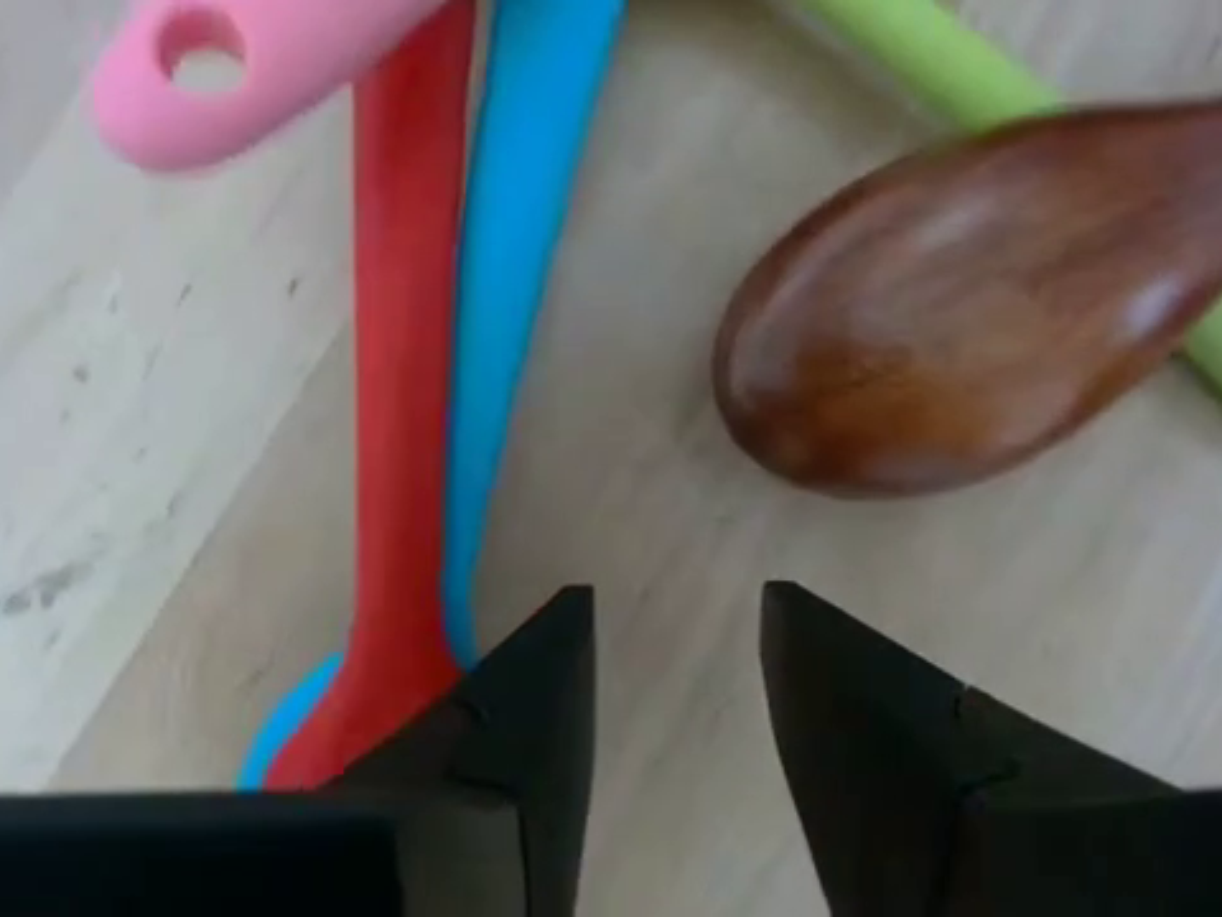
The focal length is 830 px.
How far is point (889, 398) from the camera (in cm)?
9.6
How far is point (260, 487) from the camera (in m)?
0.113
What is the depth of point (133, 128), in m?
0.082
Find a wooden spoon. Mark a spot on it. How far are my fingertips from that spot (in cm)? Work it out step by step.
Where the fingertips would meet: at (671, 611), depth ≈ 11.0 cm
Wooden spoon: at (999, 278), depth ≈ 9.4 cm
Forward = object depth − fingertip depth = 9.4 − 11.0 = -1.6 cm
Right of the fingertips ≈ 3.6 cm
Down from the fingertips ≈ -4.1 cm
Total distance = √(forward² + right² + down²) = √((-1.6)² + 3.6² + (-4.1)²) = 5.7 cm
